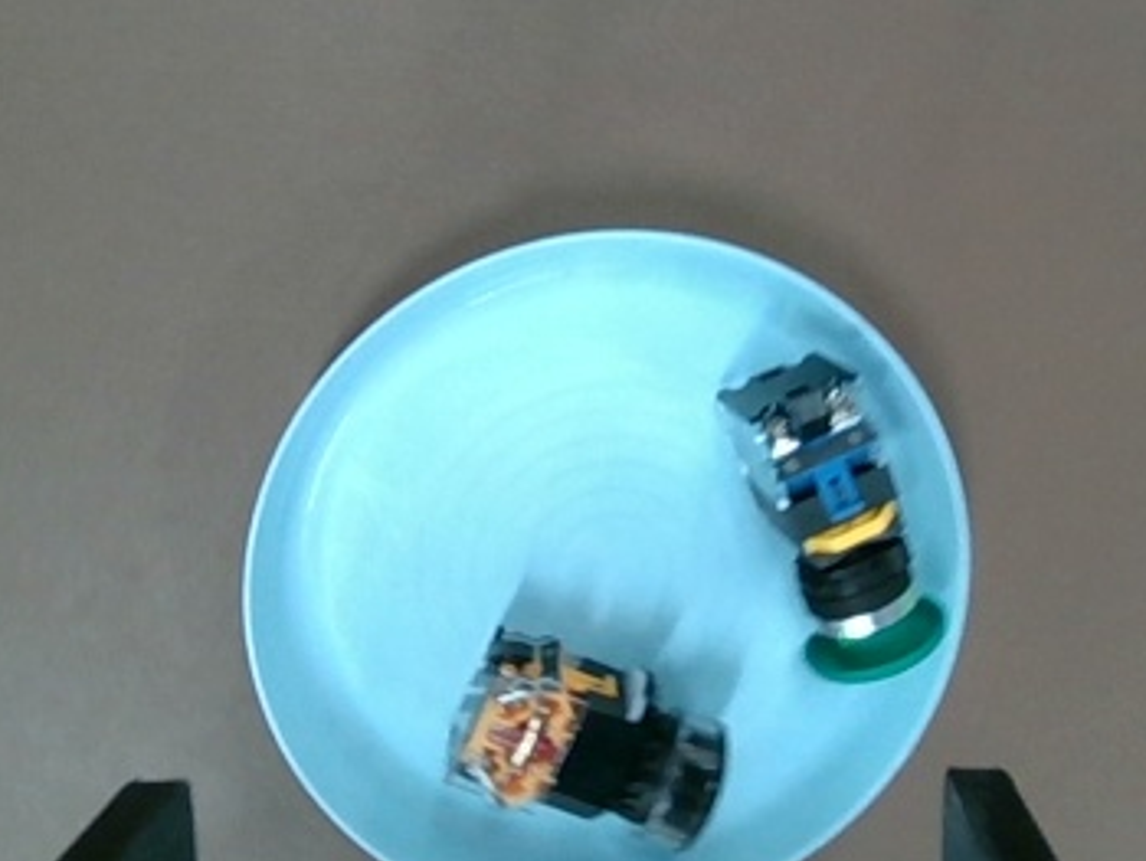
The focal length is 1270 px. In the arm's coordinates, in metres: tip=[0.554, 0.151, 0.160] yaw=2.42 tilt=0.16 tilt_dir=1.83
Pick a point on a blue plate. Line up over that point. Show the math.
Blue plate: at (509, 456)
Where the gripper would land: (527, 452)
Gap right in the picture: about -0.004 m
Gap up in the picture: about -0.001 m
Picture right, in the arm's axes = (cos(yaw), sin(yaw)) = (cos(2.42), sin(2.42)) = (-0.751, 0.661)
Picture up, in the arm's axes = (-sin(yaw), cos(yaw)) = (-0.661, -0.751)
Move = gap right * picture right + gap up * picture up = -0.004 * (-0.751, 0.661) + (-0.001) * (-0.661, -0.751) = (0.004, -0.002) m
New position = tip + move = (0.554, 0.151) + (0.004, -0.002) = (0.558, 0.149) m
Length of the move = sqrt(0.004^2 + (-0.002)^2) = 0.004 m
Lined up already (within 0.02 m)? 0.004 < 0.02, so yes
